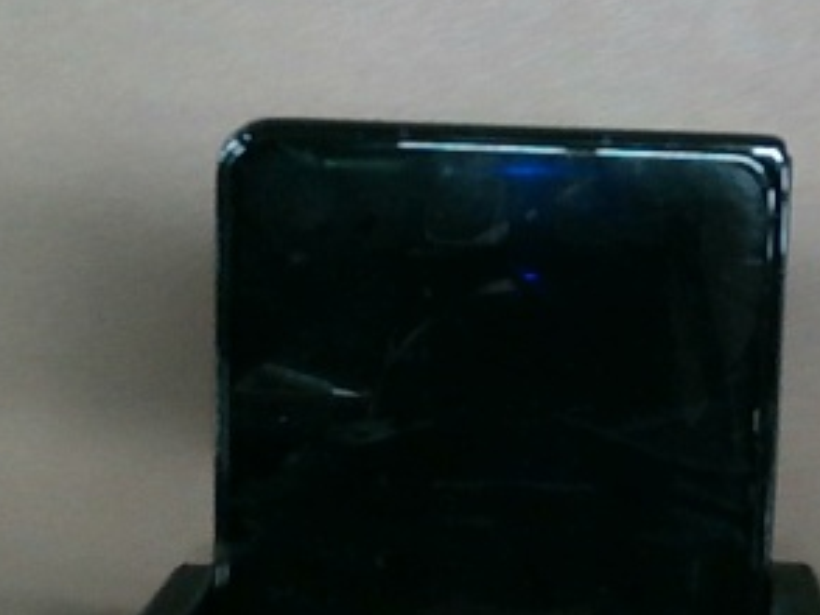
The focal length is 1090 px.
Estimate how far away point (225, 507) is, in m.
0.132
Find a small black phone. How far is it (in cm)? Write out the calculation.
Location: (499, 339)
Opposite edges: (219, 487), (771, 492)
Size in the image = √((771 - 219)² + (492 - 487)²) = 552 px
True size ≈ 6.6 cm
Distance from the camera = focal length × true size / size in the image = 1090 × 6.6 / 552 = 13.0 cm
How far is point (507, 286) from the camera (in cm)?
12.7
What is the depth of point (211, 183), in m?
0.155
